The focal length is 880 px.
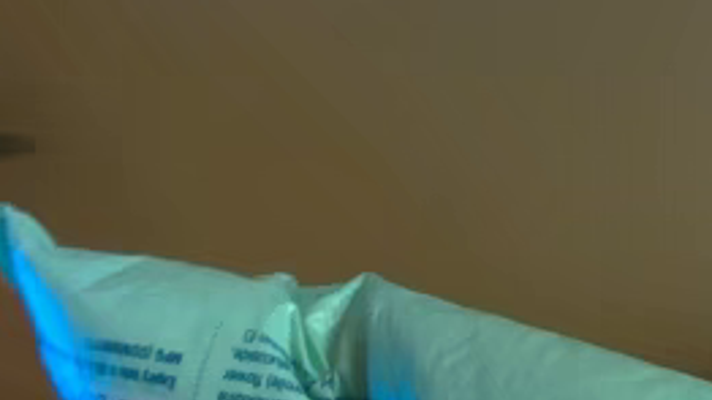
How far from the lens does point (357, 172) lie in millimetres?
340

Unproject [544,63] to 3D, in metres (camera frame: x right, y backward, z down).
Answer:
(0.063, -0.287, -0.045)

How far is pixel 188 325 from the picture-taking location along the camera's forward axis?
10.7 centimetres

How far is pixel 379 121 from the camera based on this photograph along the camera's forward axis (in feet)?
1.029

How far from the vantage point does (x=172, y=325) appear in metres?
0.107

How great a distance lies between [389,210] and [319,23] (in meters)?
0.110

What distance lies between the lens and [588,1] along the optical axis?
263 millimetres

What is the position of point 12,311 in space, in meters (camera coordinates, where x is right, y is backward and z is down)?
(-0.135, -0.393, 0.046)

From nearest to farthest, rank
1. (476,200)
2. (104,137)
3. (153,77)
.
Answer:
(153,77) → (104,137) → (476,200)

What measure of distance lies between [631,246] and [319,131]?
0.163m

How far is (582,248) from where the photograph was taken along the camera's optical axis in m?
0.393

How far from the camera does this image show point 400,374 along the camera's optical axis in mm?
91

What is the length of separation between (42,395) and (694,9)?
301 mm

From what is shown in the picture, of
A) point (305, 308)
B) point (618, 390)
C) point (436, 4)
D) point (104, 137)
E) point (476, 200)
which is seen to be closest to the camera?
point (618, 390)

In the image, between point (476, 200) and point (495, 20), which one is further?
point (476, 200)

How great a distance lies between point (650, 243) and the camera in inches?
15.33

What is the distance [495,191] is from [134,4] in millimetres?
153

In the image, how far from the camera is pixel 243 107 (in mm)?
307

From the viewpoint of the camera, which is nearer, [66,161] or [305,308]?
[305,308]

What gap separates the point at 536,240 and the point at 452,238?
3.8cm

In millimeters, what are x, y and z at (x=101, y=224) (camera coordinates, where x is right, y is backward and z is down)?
(-95, -370, 10)

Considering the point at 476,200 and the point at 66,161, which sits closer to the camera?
the point at 66,161
